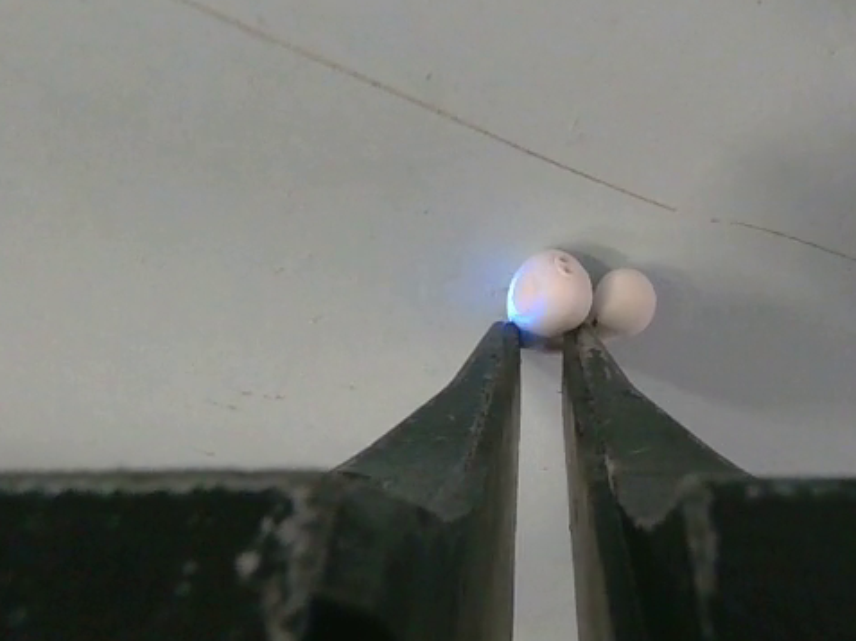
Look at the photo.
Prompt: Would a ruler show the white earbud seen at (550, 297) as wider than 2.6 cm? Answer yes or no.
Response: No.

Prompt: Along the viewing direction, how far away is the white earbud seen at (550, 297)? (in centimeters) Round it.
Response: As far as I can tell, the white earbud seen at (550, 297) is 14 cm from the camera.

